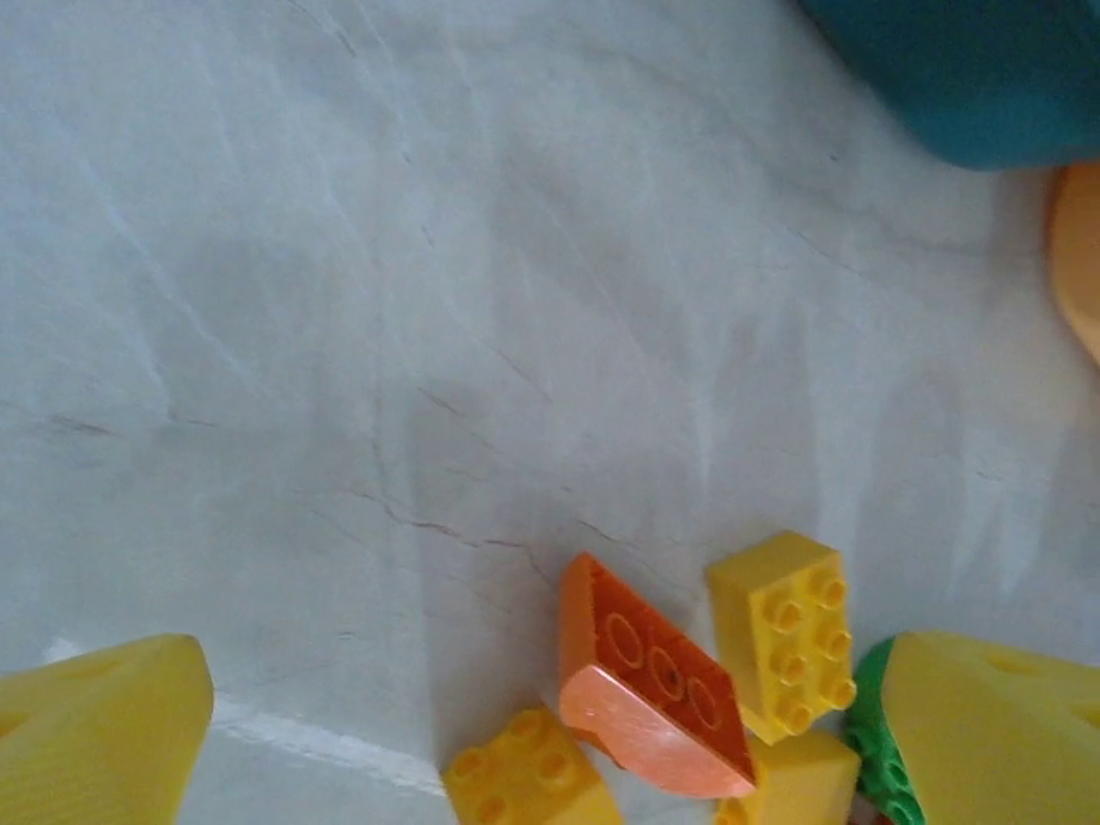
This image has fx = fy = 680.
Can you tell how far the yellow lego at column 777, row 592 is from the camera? about 0.176 m
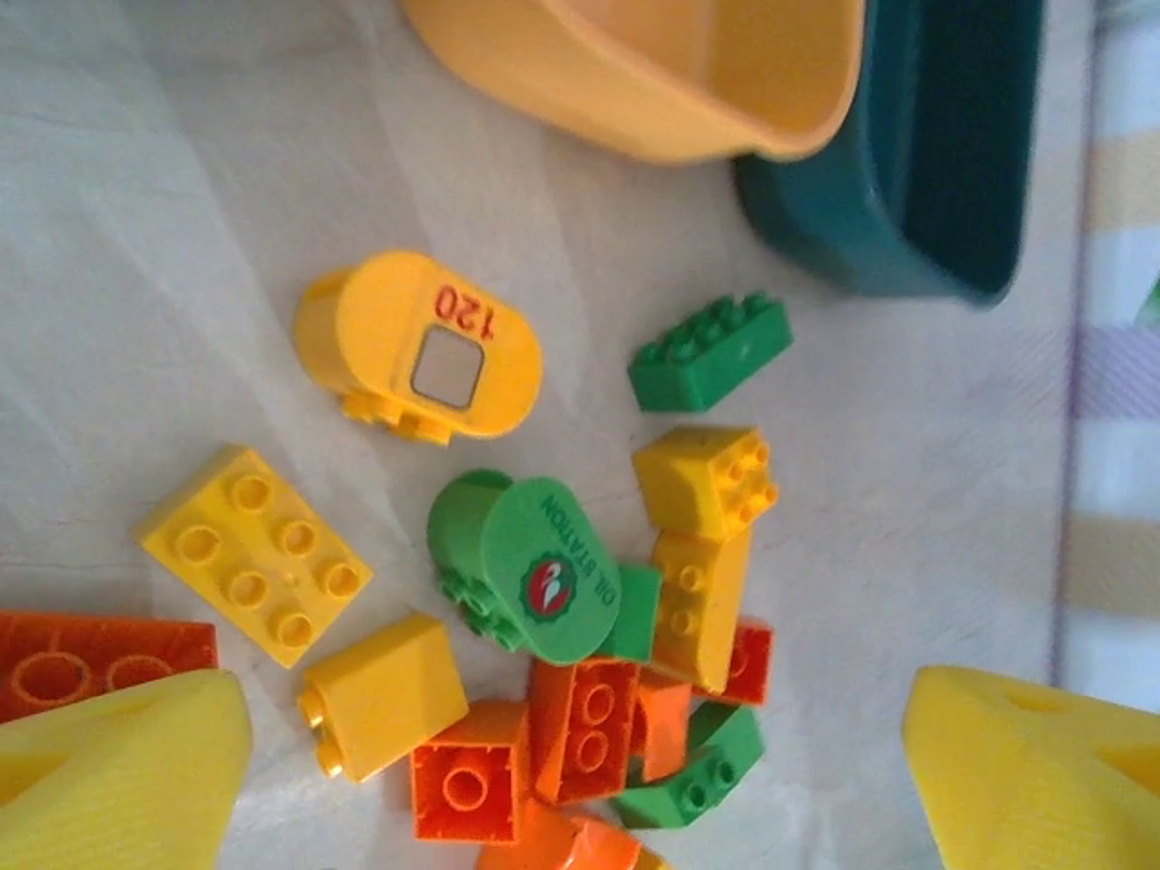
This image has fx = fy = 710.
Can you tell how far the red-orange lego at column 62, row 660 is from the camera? about 0.147 m
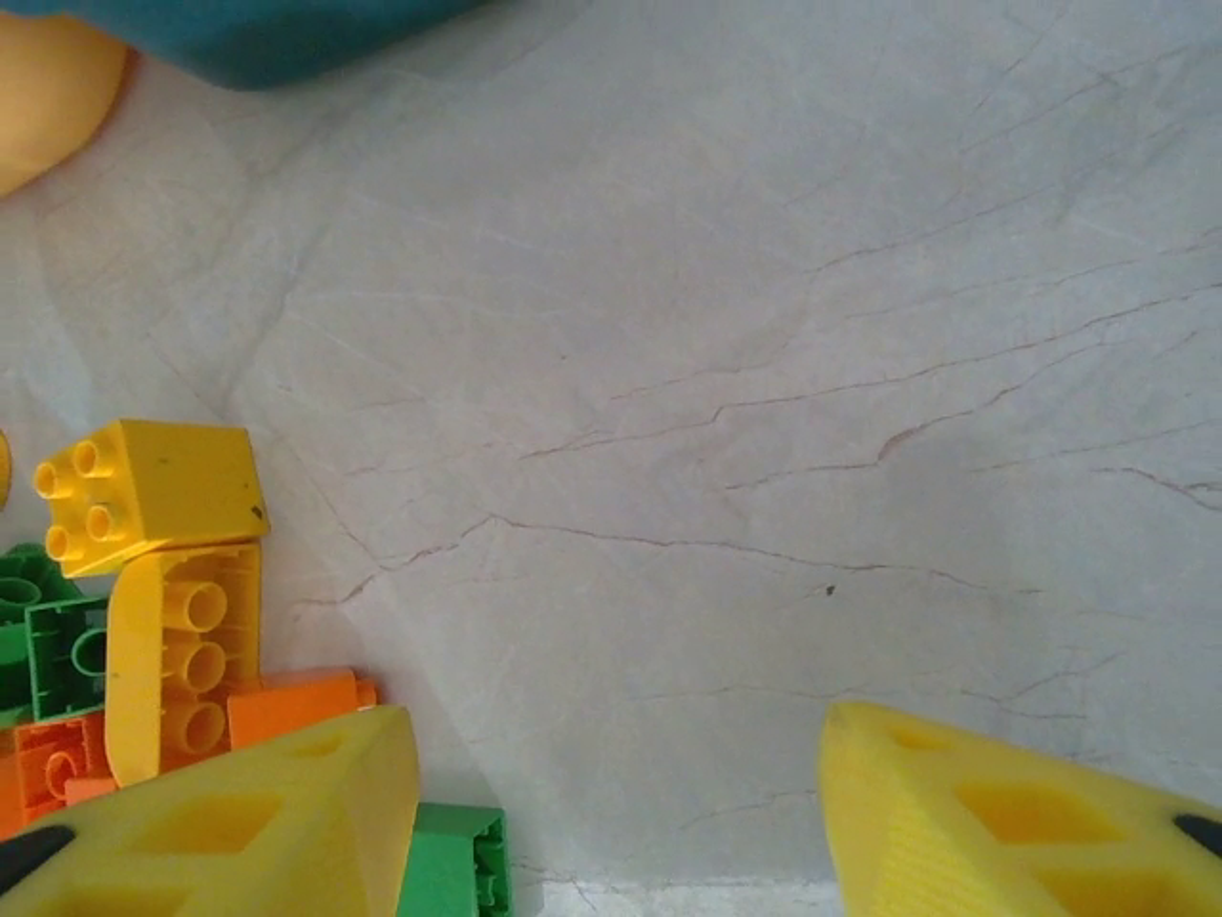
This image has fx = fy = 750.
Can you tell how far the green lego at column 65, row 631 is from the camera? about 0.208 m
